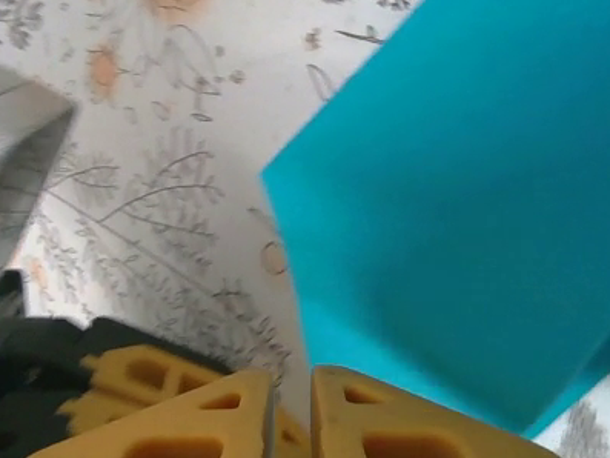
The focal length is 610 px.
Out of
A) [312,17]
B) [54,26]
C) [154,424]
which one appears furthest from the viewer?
[54,26]

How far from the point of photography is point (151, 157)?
0.585 feet

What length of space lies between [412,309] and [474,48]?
49 mm

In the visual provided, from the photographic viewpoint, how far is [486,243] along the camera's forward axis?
10.3cm

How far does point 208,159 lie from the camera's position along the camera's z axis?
160 mm

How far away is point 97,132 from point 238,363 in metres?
0.090

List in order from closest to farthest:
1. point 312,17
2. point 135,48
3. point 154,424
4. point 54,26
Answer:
1. point 154,424
2. point 312,17
3. point 135,48
4. point 54,26

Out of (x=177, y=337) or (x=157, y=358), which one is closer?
(x=157, y=358)

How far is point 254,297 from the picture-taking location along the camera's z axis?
6.19 inches

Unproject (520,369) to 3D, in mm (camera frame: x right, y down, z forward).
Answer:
(36, 23, 103)

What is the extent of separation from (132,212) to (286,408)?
0.257 feet

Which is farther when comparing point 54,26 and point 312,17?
point 54,26

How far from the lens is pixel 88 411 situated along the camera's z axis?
124 mm

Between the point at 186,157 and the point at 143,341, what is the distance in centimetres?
5.0

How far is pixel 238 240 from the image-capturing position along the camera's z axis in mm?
157

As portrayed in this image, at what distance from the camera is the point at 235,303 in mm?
163

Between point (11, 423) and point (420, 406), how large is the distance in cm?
8.4

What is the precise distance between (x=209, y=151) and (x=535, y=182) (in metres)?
0.089

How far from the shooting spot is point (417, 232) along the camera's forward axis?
0.112 metres

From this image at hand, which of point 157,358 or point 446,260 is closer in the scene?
point 446,260

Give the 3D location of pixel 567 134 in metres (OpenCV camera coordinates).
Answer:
(0.039, -0.014, 0.091)

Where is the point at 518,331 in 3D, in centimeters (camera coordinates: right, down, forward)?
(3.5, 1.7, 10.2)

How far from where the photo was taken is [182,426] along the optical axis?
75 mm
